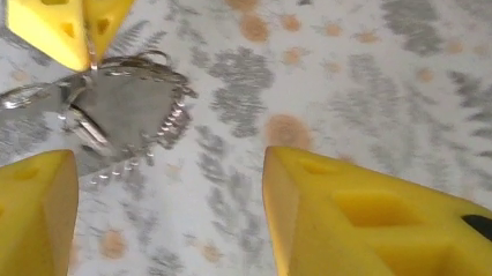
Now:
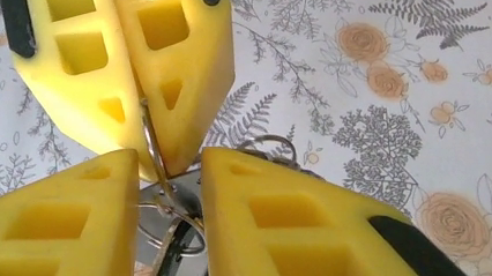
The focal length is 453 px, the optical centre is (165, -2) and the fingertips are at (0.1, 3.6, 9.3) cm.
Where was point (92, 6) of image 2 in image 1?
out of view
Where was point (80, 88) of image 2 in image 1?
[50, 13]
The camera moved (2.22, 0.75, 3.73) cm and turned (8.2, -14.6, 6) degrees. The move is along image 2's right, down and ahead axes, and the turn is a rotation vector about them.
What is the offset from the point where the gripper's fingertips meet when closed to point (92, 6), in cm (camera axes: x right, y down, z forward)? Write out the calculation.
In image 1: out of view, so can't triangulate
Estimated depth ≈ 10.8 cm
Right of the camera = (x − centre x) × depth ÷ focal length = (92 − 165) × 10.8 ÷ 453 = -1.7 cm
Down from the camera = (y − centre y) × depth ÷ focal length = (6 − (-2)) × 10.8 ÷ 453 = 0.2 cm
From the fingertips = (right, down, depth) − fingertips = (-1.7, 0.2, 10.8) − (0.1, 3.6, 9.3) = (-1.8, -3.4, 1.5) cm
Would closing now pinch that exact spot? no
